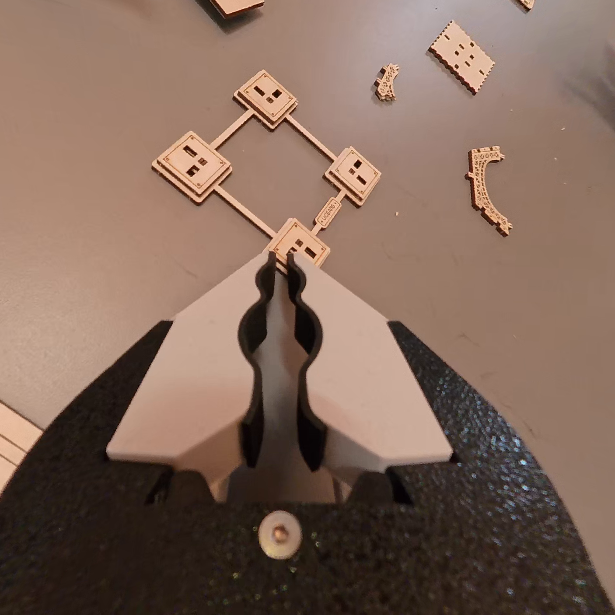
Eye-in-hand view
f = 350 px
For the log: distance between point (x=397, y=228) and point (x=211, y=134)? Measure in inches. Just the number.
4.2
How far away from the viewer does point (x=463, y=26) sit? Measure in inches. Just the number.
10.8
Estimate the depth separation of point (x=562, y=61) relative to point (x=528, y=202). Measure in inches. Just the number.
3.1
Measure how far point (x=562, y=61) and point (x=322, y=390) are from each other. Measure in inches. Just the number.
16.4
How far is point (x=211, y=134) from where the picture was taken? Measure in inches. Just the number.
6.2
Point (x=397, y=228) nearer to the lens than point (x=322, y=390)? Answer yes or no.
No
